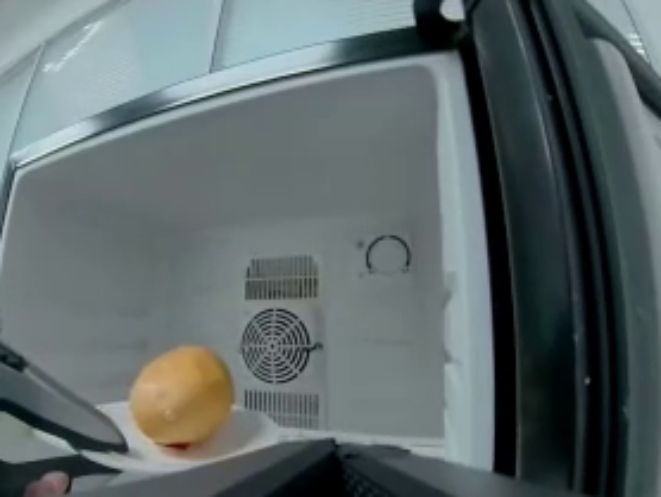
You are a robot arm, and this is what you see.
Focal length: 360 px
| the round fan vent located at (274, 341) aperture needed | 81 millimetres |
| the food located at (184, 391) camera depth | 205 millimetres |
